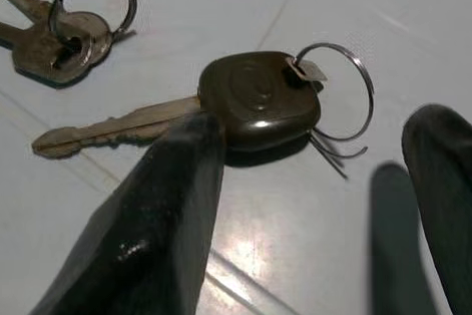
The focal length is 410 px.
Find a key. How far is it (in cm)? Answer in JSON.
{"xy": [266, 106], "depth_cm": 11.1}
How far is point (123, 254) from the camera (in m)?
0.056
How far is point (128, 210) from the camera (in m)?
0.063
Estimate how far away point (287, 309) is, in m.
0.093
